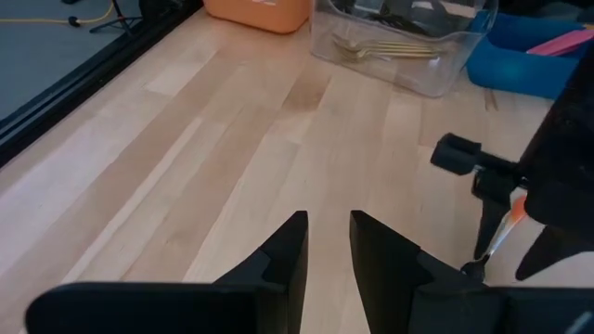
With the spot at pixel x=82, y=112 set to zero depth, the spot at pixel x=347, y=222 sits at -7 cm.
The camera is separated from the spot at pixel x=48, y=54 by 186 cm.
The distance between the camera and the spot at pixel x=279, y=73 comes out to 46 cm.
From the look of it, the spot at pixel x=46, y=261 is 26 cm from the camera.
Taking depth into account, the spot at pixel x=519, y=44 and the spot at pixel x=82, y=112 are 69 cm apart.
